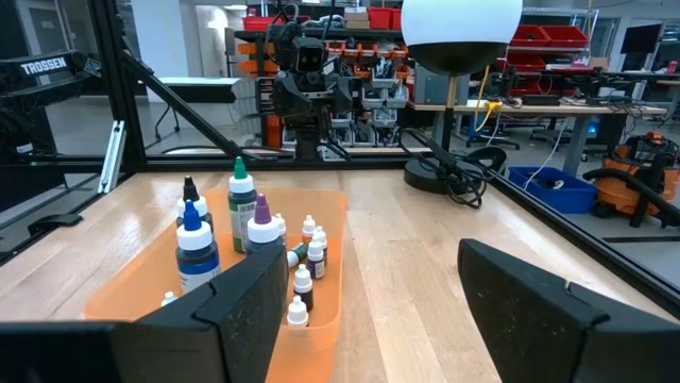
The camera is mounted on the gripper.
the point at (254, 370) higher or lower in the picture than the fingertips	lower
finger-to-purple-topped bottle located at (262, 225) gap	21 cm
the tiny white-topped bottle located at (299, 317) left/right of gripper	left
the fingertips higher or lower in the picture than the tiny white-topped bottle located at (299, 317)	higher
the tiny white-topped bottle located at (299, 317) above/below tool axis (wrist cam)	down 14 cm
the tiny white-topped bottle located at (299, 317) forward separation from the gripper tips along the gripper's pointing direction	13 cm
